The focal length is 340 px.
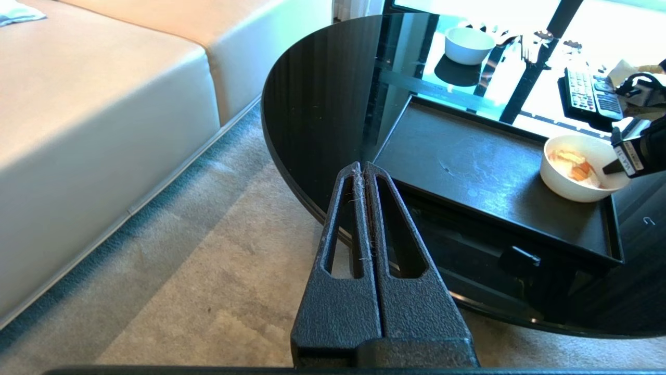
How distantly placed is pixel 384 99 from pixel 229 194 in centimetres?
60.8

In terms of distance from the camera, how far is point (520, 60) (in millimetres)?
850

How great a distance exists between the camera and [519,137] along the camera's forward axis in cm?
61.6

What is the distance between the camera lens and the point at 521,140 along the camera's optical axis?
609 millimetres

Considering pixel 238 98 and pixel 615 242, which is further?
pixel 238 98

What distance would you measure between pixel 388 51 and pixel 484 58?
23.7 centimetres

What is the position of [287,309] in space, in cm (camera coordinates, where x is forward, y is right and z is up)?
(82.9, -11.0, -27.9)

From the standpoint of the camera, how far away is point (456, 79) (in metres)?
0.76

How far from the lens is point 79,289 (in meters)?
0.83

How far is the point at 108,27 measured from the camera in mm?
873

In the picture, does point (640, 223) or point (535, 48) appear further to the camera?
point (535, 48)

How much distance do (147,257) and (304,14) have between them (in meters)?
1.02

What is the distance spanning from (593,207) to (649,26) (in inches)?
78.19

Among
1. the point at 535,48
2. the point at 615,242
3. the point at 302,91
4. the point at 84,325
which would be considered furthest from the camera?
the point at 535,48

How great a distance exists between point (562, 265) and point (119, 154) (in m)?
0.83

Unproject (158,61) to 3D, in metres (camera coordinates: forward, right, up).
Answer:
(0.775, -0.401, 0.308)

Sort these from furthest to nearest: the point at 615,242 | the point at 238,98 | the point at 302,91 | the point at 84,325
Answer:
the point at 238,98, the point at 84,325, the point at 302,91, the point at 615,242

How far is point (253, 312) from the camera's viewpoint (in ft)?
2.68

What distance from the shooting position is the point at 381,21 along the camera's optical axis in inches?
36.70

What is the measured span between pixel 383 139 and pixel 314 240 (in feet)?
1.53

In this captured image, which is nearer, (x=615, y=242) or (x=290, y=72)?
(x=615, y=242)

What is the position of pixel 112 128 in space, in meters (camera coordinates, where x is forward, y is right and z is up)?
(0.681, -0.446, 0.134)

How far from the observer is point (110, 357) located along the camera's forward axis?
0.73 metres
